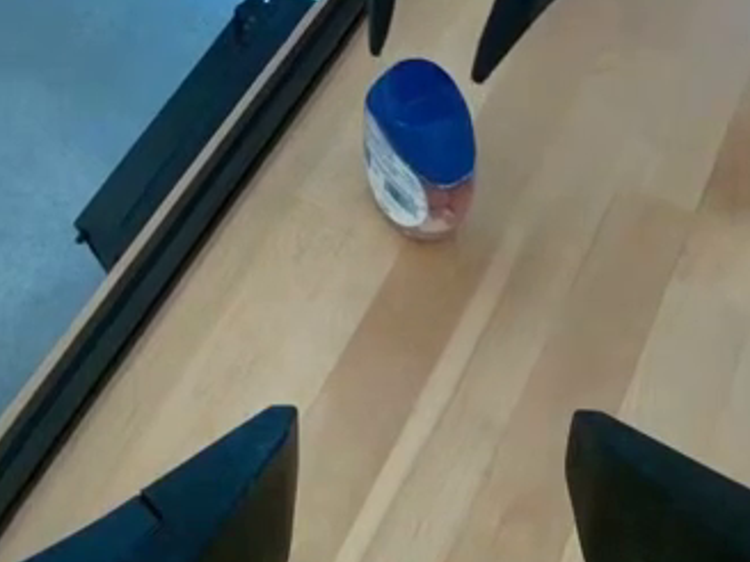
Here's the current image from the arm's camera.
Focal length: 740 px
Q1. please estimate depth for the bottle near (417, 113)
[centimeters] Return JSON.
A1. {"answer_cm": 36.3}

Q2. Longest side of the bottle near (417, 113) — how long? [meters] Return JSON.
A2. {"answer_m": 0.095}

